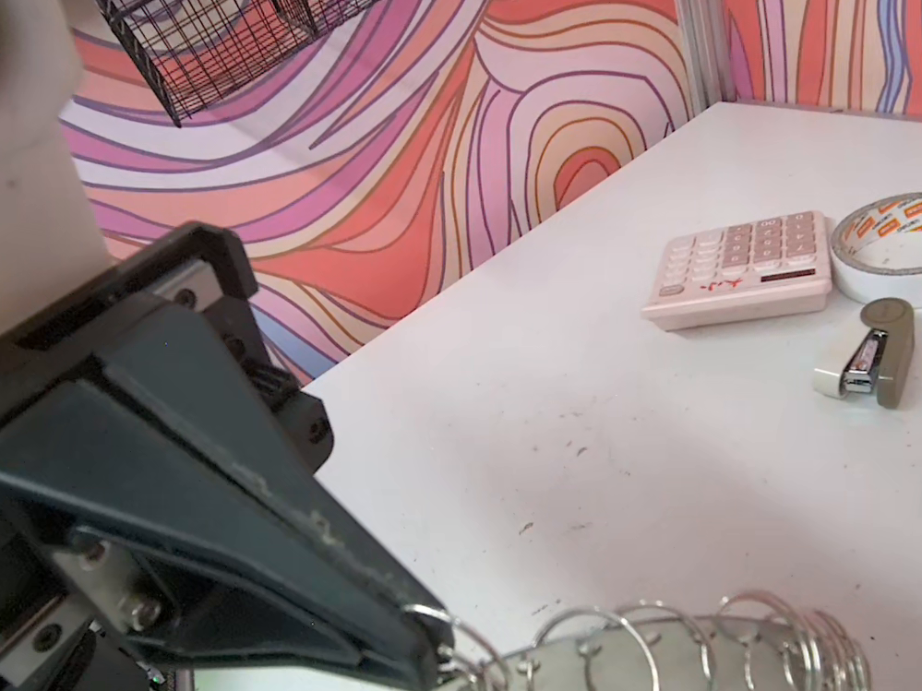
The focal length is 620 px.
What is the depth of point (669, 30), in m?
0.71
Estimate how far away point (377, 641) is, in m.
0.10
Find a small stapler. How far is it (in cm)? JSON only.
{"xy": [866, 367], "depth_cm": 34.6}
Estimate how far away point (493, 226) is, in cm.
71.6
